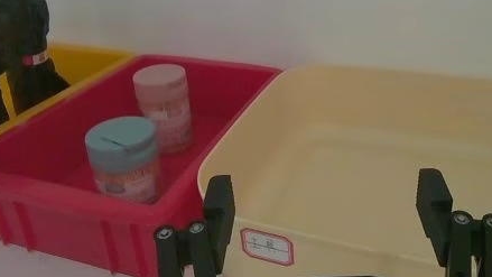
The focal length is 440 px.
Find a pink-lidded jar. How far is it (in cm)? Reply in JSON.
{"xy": [160, 84], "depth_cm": 40.4}
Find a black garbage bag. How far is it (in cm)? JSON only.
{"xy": [12, 2], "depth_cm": 40.2}
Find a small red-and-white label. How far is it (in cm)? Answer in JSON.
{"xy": [262, 246], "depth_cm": 24.1}
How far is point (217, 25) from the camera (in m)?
0.484
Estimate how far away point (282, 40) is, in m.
0.473
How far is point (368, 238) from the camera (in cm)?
34.7
